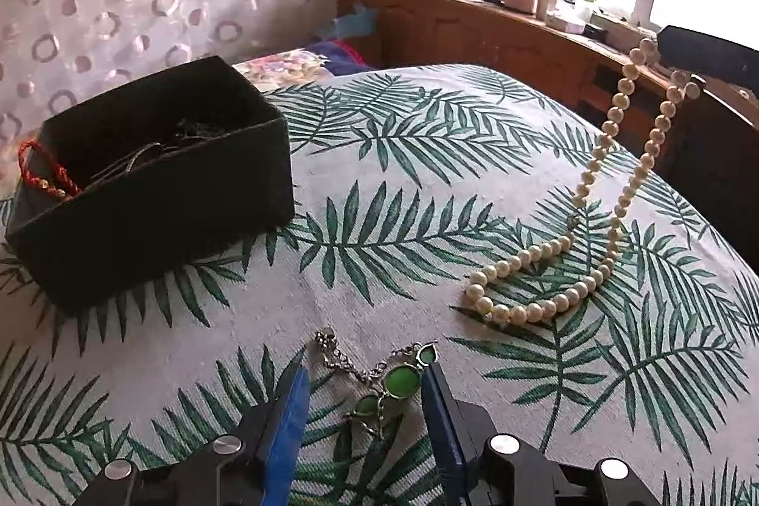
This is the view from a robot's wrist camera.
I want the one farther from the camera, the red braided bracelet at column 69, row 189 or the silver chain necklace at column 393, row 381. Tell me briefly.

The red braided bracelet, by depth.

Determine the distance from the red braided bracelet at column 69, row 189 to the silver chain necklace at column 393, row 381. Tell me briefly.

About 20.6 centimeters, straight-line.

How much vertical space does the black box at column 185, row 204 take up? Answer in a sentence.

Its top is 5.6 centimeters up.

